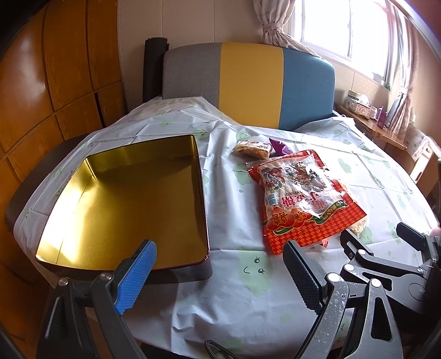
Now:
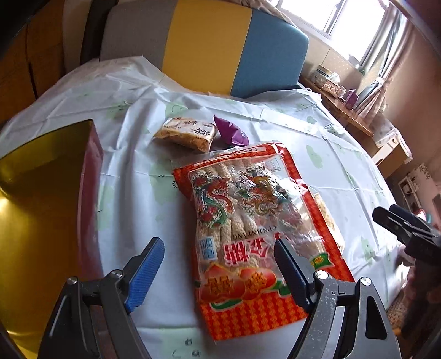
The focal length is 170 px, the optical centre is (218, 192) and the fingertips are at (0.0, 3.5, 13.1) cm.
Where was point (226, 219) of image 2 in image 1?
[281, 186]
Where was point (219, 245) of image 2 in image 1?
[278, 198]
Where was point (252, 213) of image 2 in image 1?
[296, 183]
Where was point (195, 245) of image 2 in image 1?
[264, 200]
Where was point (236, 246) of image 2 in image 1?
[288, 198]
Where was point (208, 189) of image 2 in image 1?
[270, 173]
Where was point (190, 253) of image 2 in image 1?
[260, 208]
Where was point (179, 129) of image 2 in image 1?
[249, 145]
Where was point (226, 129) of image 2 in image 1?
[278, 146]
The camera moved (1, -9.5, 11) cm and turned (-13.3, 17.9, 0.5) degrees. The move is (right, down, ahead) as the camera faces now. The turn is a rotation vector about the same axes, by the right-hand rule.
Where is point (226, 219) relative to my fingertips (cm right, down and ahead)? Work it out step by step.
In image 1: (281, 186)
Lens distortion: small
Corrected for the turn = (281, 186) rotated by (13.3, -17.9, -0.5) degrees = (226, 146)
Disparity in y = 146 - 219 = -73 px
Pixels from centre = 146 - 192 = -46 px
Depth = (focal length × move down - pixels from centre × move ahead) / disparity = (170 × (-9.5) - (-46) × 11) / (-73) = (-1615 - (-506)) / (-73) = -1109 / (-73) = 15.2 cm
Right of the camera = (x - centre x) × depth / focal length = (226 - 218) × 15.2 / 170 = 0.7 cm
Down from the camera = (y - centre y) × depth / focal length = (219 - 192) × 15.2 / 170 = 2.4 cm
Offset = (right, down, depth) - fingertips = (0.7, 2.4, 15.2) - (0.0, 3.5, 13.1) = (0.7, -1.1, 2.1) cm
Between the fingers? no
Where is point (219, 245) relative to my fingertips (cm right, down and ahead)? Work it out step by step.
In image 1: (278, 198)
Lens distortion: small
Corrected for the turn = (278, 198) rotated by (13.3, -17.9, -0.5) degrees = (223, 158)
Disparity in y = 158 - 245 = -87 px
Pixels from centre = 158 - 192 = -34 px
Depth = (focal length × move down - pixels from centre × move ahead) / disparity = (170 × (-9.5) - (-34) × 11) / (-87) = (-1615 - (-374)) / (-87) = -1241 / (-87) = 14.3 cm
Right of the camera = (x - centre x) × depth / focal length = (219 - 218) × 14.3 / 170 = 0.1 cm
Down from the camera = (y - centre y) × depth / focal length = (245 - 192) × 14.3 / 170 = 4.5 cm
Offset = (right, down, depth) - fingertips = (0.1, 4.5, 14.3) - (0.0, 3.5, 13.1) = (0.1, 1.0, 1.2) cm
Between the fingers? maybe
